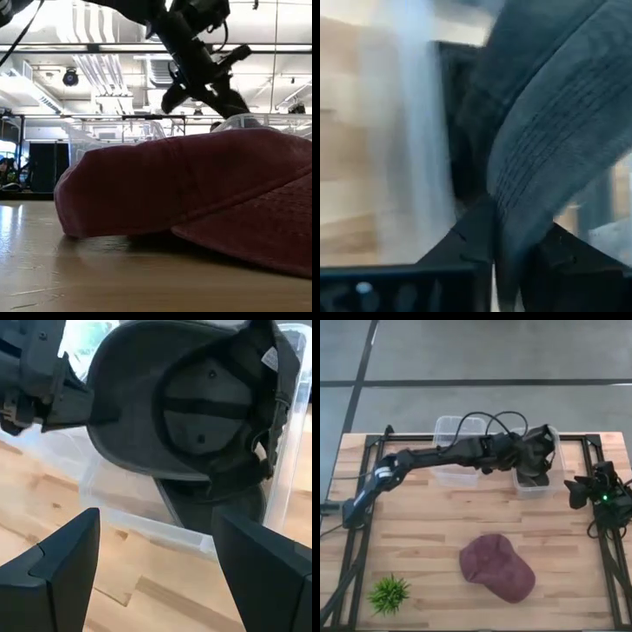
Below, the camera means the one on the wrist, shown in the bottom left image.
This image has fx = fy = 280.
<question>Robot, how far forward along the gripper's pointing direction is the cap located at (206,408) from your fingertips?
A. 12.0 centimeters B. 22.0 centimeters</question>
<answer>B. 22.0 centimeters</answer>
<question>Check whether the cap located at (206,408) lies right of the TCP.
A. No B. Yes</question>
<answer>B. Yes</answer>
